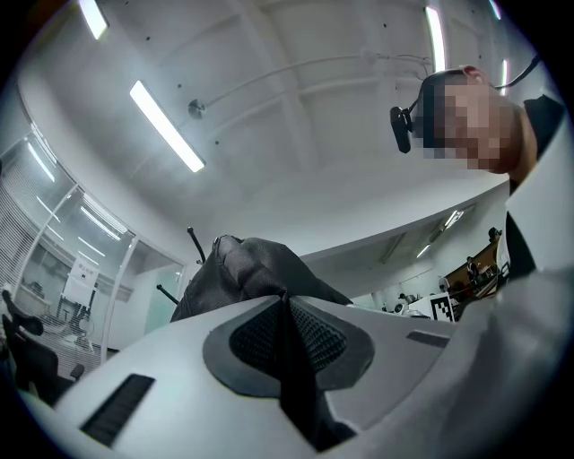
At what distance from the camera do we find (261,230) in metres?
2.192

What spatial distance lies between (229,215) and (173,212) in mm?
1114

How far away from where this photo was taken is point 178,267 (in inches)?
79.39

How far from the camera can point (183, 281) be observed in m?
1.904

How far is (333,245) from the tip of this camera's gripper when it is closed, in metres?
1.656

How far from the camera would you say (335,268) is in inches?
187.45

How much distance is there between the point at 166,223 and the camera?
1958 millimetres

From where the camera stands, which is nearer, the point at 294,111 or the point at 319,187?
the point at 294,111

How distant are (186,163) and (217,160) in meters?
0.958

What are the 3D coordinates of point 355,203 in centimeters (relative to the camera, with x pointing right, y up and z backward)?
(108.2, 41.2, -186.8)

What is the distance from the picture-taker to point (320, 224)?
1.876 meters

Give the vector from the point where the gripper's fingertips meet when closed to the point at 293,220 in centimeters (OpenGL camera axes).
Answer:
(15.2, 21.5, -197.5)

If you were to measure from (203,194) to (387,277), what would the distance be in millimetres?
7302

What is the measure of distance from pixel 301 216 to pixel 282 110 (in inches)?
64.86

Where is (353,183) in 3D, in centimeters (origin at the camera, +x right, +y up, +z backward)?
(119.3, 80.1, -207.5)

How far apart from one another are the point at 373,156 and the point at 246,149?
2.435 metres

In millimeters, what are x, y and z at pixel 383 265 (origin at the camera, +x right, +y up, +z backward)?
(4484, -1590, -5166)

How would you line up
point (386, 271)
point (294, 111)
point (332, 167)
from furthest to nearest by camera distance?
1. point (386, 271)
2. point (332, 167)
3. point (294, 111)

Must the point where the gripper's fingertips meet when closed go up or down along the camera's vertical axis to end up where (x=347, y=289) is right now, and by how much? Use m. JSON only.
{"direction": "down", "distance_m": 2.456}

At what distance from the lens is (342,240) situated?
1630 millimetres

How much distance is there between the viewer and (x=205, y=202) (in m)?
2.463

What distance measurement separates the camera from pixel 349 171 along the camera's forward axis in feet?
7.396

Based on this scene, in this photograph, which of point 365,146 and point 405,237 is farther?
point 405,237

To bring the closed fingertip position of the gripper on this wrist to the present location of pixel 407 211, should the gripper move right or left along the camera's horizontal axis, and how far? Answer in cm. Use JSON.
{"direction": "right", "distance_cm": 173.6}

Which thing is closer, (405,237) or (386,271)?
(405,237)

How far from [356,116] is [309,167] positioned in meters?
1.208

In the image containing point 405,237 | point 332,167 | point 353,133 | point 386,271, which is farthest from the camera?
point 386,271
